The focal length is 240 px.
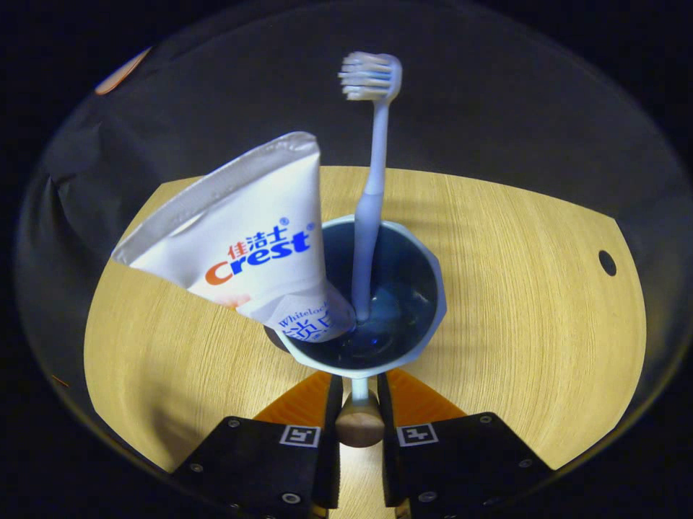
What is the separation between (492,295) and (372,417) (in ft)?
0.885

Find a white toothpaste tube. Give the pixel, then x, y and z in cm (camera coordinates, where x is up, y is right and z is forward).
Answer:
(252,238), at (0.6, -2.1, 4.9)

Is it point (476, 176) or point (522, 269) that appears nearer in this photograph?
point (522, 269)

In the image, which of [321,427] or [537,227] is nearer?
[321,427]

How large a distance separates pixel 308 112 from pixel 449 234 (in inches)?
11.87

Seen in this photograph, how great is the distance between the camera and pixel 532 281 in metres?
0.264

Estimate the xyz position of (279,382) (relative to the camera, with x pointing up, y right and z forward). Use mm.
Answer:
(-160, -79, 223)

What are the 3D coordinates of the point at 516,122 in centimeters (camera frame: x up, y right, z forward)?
(23.3, 24.5, 20.8)

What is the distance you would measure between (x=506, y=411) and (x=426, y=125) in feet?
1.528

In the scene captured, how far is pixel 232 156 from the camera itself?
0.381 metres

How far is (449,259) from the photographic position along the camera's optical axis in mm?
301

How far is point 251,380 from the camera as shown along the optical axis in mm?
227

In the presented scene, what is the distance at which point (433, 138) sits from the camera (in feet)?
0.973

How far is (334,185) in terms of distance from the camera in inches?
15.48

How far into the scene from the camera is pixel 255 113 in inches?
10.78

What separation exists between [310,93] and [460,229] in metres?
0.323

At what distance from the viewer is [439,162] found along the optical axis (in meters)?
0.353

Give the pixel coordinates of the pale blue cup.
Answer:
[429, 317]

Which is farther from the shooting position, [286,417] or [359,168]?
[359,168]

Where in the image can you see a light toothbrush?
[371,180]
